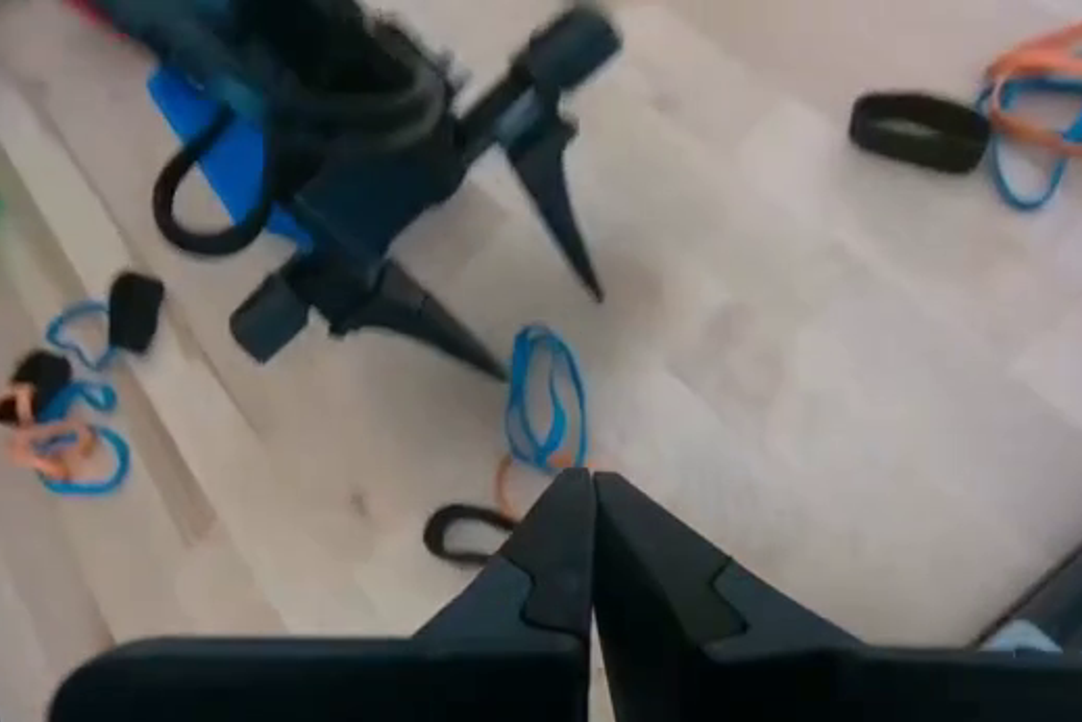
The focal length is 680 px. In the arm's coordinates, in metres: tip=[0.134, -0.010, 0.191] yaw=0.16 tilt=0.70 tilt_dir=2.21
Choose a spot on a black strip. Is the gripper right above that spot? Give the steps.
Black strip: pixel (916, 128)
Spot straight below the gripper: (726, 530)
Error right in the picture ≈ 0.093 m
Error up in the picture ≈ 0.170 m
Picture right, in the arm's axes = (cos(yaw), sin(yaw)) = (cos(0.16), sin(0.16)) = (0.987, 0.159)
Picture up, in the arm's axes = (-sin(yaw), cos(yaw)) = (-0.159, 0.987)
Move = error right × picture right + error up × picture up = 0.093 × (0.987, 0.159) + 0.170 × (-0.159, 0.987) = (0.065, 0.183) m
Goal = tip + move = (0.134, -0.010) + (0.065, 0.183) = (0.199, 0.173) m
Length of the move = √(0.065² + 0.183²) = 0.194 m
Lined up (within 0.02 m)? 0.194 ≥ 0.02, so no
